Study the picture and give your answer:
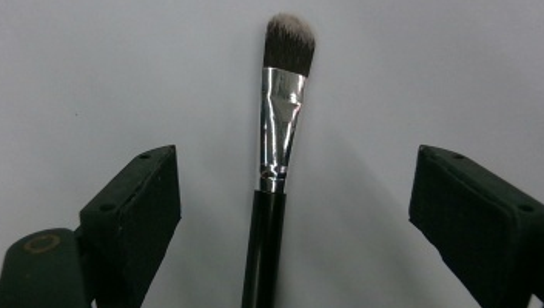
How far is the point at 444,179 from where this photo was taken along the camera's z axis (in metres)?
0.082

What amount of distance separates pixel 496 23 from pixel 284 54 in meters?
0.092

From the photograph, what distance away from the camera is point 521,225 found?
62mm

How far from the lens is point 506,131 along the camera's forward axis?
136 mm

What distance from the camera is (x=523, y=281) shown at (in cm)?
6.6

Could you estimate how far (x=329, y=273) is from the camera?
129 millimetres

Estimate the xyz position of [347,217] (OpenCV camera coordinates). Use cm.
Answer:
(2.9, 2.5, 13.0)

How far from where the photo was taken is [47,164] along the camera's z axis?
12.6 cm

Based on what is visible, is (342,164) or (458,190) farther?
(342,164)

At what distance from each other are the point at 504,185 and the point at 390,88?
7.1 cm

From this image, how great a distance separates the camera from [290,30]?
0.127 metres

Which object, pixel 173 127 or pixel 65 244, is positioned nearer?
pixel 65 244

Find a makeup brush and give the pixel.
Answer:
(275,160)

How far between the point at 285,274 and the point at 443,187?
0.227 feet

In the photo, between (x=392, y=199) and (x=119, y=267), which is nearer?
(x=119, y=267)

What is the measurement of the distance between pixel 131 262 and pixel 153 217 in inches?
0.49

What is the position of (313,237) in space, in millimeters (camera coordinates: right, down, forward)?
(16, 32, 129)

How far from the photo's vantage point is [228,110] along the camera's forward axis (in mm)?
131
